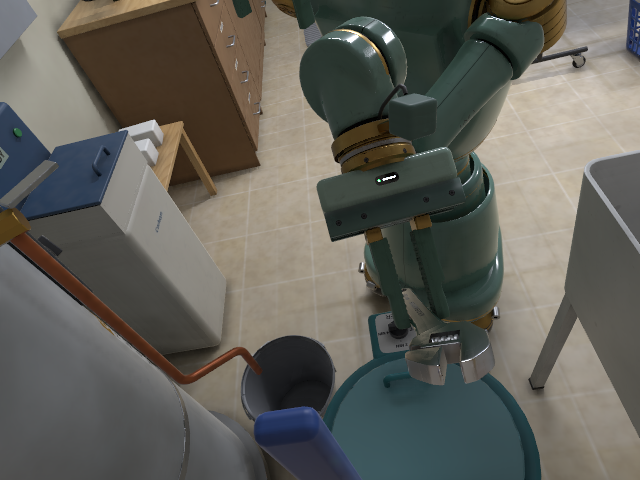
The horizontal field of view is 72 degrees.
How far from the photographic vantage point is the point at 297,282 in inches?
71.36

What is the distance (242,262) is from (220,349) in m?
0.41

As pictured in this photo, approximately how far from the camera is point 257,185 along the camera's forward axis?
226.7cm

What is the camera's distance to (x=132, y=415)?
2.586 feet

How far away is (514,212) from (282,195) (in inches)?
41.32

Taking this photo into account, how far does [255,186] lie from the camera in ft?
7.43

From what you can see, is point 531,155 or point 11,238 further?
point 531,155

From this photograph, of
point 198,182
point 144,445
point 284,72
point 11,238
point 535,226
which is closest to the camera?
point 11,238

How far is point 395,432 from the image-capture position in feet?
2.49

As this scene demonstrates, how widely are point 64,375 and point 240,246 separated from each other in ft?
4.52

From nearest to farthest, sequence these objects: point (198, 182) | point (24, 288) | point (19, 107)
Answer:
point (24, 288)
point (19, 107)
point (198, 182)

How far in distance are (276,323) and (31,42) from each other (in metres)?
1.39

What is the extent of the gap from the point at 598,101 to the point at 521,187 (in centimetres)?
67.7

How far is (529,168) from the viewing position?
1.92 m

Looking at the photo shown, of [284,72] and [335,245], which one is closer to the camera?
[335,245]

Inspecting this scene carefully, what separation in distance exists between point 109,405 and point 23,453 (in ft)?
0.53

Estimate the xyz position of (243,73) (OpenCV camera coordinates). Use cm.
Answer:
(-39.9, -86.8, 230.7)

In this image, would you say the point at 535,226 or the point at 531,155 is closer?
the point at 535,226

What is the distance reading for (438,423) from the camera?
0.75m

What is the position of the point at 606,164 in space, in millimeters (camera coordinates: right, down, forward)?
(487, -128, 753)

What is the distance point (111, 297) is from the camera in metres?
1.41

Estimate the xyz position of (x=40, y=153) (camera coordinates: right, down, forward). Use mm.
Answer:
(-824, -255, 1305)

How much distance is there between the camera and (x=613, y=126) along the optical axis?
1.97 m
